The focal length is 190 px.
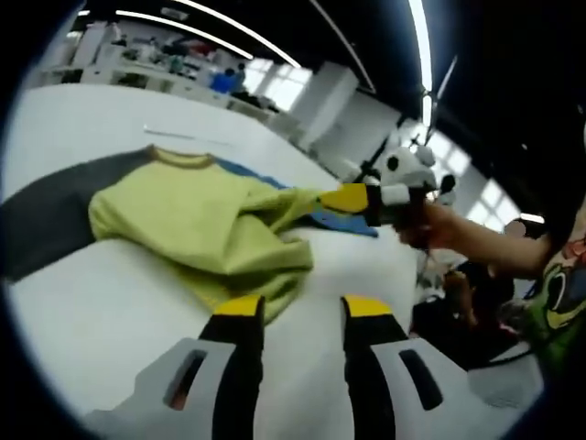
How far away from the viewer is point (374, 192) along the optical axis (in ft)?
0.636

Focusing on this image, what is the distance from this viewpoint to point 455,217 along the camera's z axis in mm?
221

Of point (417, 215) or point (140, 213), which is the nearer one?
point (140, 213)

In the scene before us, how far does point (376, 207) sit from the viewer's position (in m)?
0.197

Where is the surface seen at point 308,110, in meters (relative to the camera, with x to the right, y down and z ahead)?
(0.167, -2.343, 3.927)

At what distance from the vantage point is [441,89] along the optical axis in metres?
0.620

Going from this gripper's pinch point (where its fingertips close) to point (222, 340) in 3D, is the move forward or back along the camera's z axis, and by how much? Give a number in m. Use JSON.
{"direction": "back", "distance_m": 0.061}

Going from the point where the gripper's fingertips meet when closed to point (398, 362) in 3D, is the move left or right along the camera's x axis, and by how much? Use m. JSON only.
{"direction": "right", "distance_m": 0.037}

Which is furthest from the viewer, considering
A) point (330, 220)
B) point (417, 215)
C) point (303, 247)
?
point (330, 220)

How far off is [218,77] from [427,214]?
277.7 cm

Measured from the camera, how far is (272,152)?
0.626 metres

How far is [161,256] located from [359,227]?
0.425m

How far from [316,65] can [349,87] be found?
1176 millimetres

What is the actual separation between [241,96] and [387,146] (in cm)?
226.5

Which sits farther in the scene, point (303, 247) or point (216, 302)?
point (303, 247)

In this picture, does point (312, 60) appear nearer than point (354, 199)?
No

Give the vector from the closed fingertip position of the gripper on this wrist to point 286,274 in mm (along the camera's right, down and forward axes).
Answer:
(-11, 6, 56)

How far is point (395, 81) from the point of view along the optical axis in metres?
3.031

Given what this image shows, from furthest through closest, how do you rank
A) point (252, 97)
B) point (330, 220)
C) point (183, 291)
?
point (252, 97), point (330, 220), point (183, 291)

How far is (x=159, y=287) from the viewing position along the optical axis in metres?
0.114

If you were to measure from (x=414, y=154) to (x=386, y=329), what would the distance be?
9.62 inches

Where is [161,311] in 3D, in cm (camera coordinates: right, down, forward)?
(-10.0, 6.9, 10.1)

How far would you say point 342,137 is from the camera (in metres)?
4.463

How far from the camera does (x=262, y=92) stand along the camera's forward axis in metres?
4.741

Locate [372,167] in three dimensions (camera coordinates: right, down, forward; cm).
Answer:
(37.2, -24.8, 94.4)

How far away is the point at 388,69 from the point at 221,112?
3.728 metres

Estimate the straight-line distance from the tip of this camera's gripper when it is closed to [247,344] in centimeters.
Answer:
6.3
